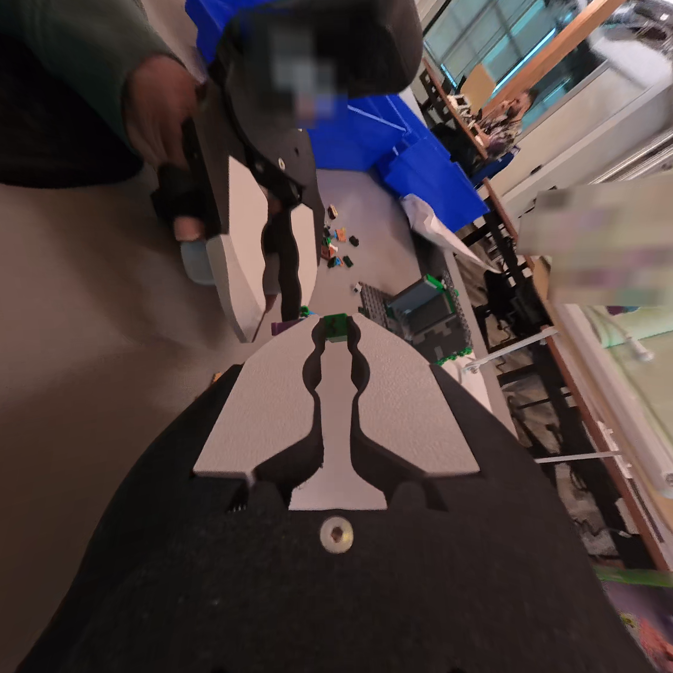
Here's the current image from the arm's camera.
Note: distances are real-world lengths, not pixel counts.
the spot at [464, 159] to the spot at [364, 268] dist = 3762 mm
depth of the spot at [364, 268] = 401 mm
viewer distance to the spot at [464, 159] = 3272 mm
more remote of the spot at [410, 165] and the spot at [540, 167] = The spot at [540, 167]
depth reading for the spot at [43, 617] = 112 mm
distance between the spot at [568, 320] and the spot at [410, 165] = 405 mm
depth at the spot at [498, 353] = 404 mm
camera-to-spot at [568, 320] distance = 313 mm
